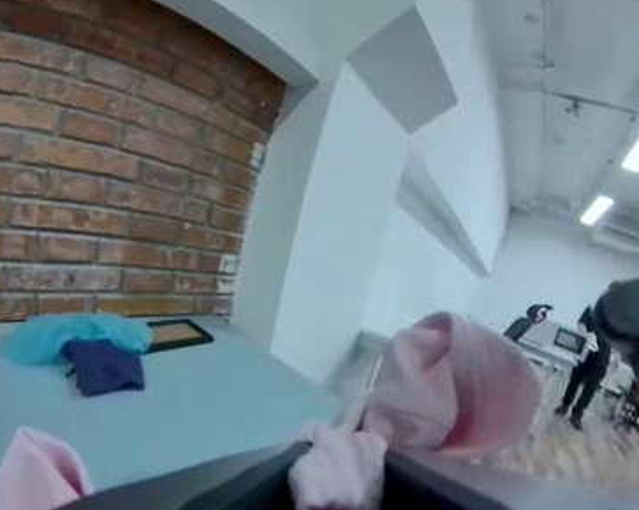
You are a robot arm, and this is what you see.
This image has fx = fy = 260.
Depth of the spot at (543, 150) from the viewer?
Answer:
106.9 inches
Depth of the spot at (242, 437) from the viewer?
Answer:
10.6 inches
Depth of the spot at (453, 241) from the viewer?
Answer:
89.7 inches
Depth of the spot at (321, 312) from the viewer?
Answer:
29.3 inches
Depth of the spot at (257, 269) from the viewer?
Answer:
27.0 inches
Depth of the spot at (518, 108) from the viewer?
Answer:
90.5 inches
